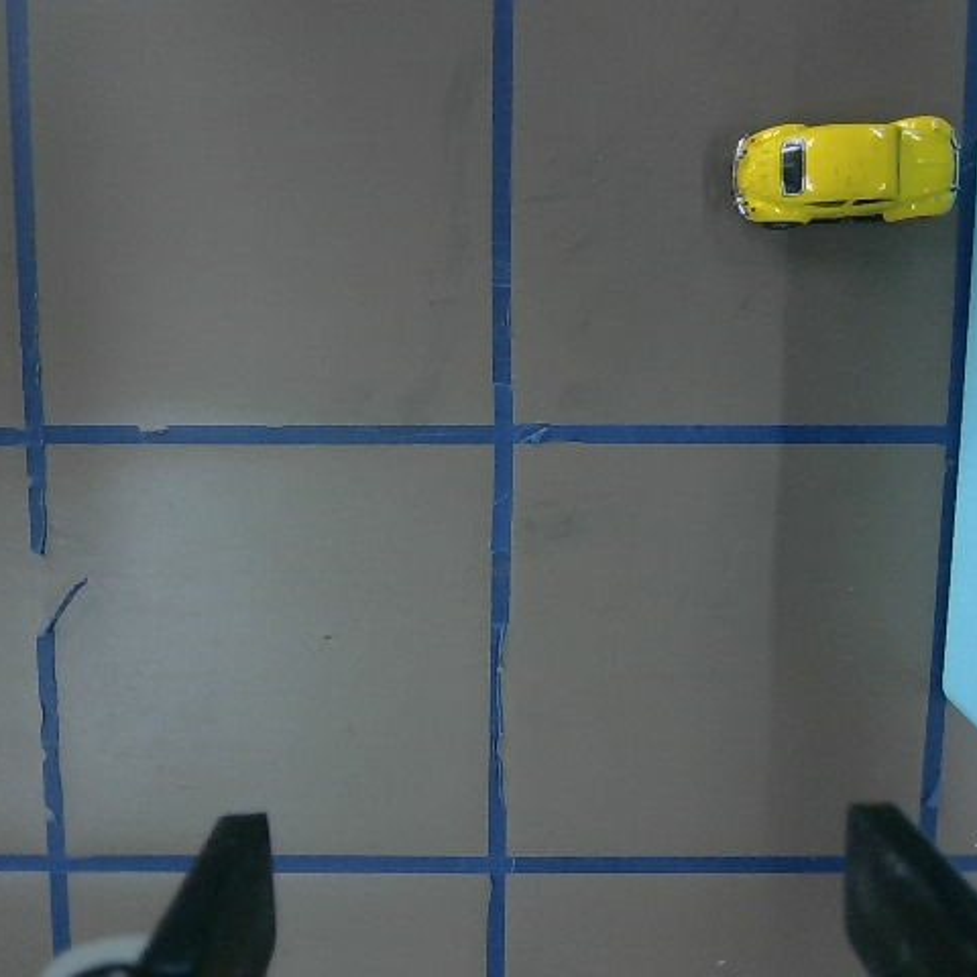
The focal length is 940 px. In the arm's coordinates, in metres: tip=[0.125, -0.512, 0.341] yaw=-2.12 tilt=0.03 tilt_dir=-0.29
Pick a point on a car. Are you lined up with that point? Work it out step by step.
Car: pixel (800, 174)
Going straight down, the gripper lands at: (513, 556)
Error right in the picture ≈ 0.139 m
Error up in the picture ≈ 0.188 m
Picture right, in the arm's axes = (cos(yaw), sin(yaw)) = (cos(-2.12), sin(-2.12)) = (-0.522, -0.853)
Picture up, in the arm's axes = (-sin(yaw), cos(yaw)) = (0.853, -0.522)
Move = error right × picture right + error up × picture up = 0.139 × (-0.522, -0.853) + 0.188 × (0.853, -0.522) = (0.088, -0.217) m
Goal = tip + move = (0.125, -0.512) + (0.088, -0.217) = (0.213, -0.729) m
Length of the move = √(0.088² + (-0.217)²) = 0.234 m
Lined up (within 0.02 m)? 0.234 ≥ 0.02, so no
